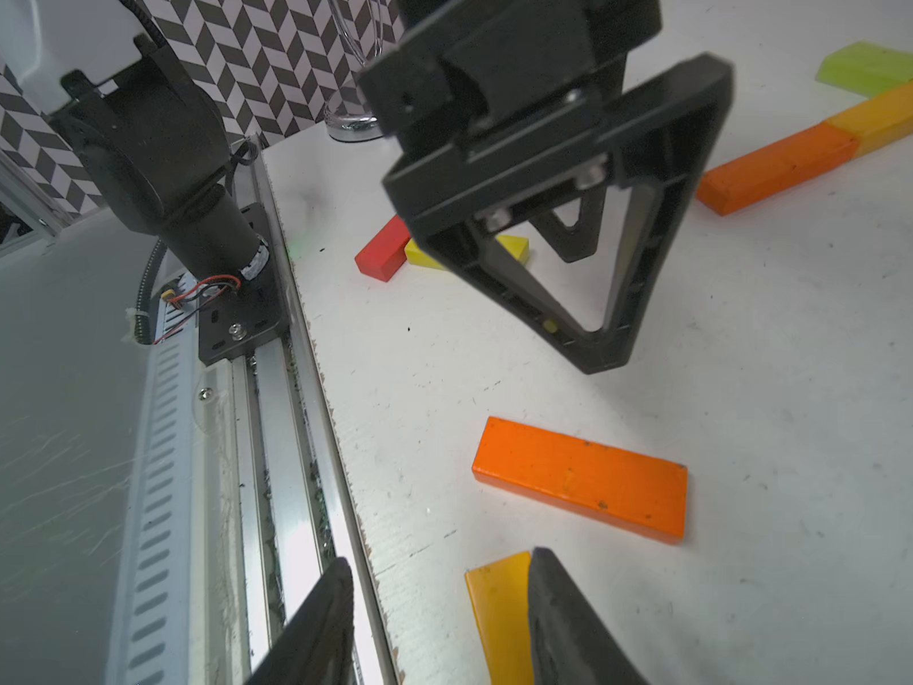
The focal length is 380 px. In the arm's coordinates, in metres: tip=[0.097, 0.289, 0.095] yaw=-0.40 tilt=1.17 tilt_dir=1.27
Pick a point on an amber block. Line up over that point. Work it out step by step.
Amber block: pixel (500, 616)
Spot straight below the gripper: (465, 625)
Error right in the picture ≈ 0.014 m
Error up in the picture ≈ 0.000 m
Picture right, in the arm's axes = (cos(yaw), sin(yaw)) = (cos(-0.40), sin(-0.40)) = (0.921, -0.389)
Picture up, in the arm's axes = (-sin(yaw), cos(yaw)) = (0.389, 0.921)
Move = error right × picture right + error up × picture up = 0.014 × (0.921, -0.389) + 0.000 × (0.389, 0.921) = (0.013, -0.005) m
New position = tip + move = (0.097, 0.289) + (0.013, -0.005) = (0.110, 0.284) m
Length of the move = √(0.013² + (-0.005)²) = 0.014 m
Lined up before the move (within 0.02 m)? 0.014 < 0.02, so yes
